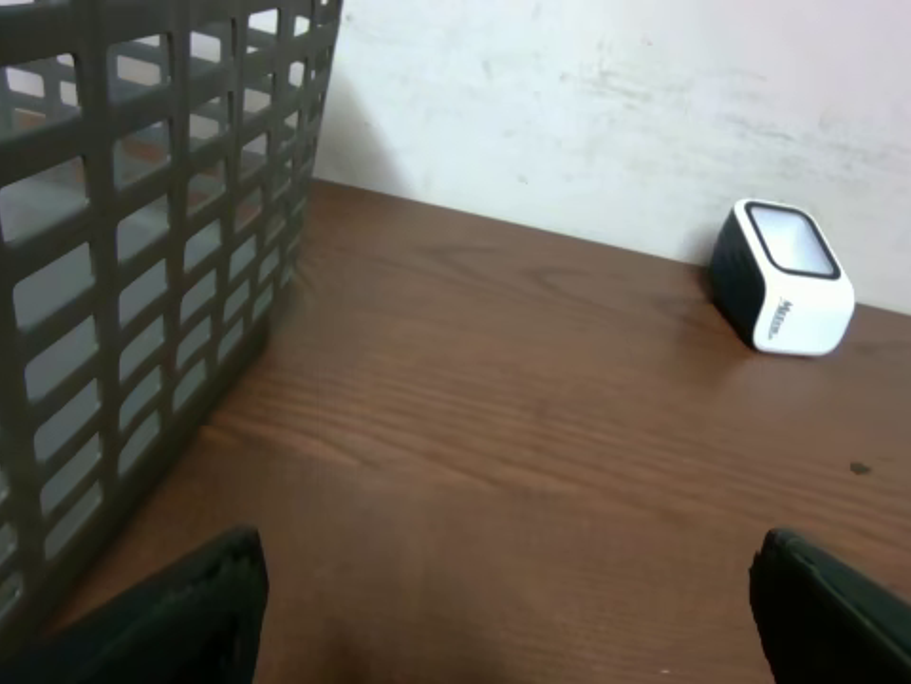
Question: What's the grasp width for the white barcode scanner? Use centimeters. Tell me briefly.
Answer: 12.0 cm, roughly.

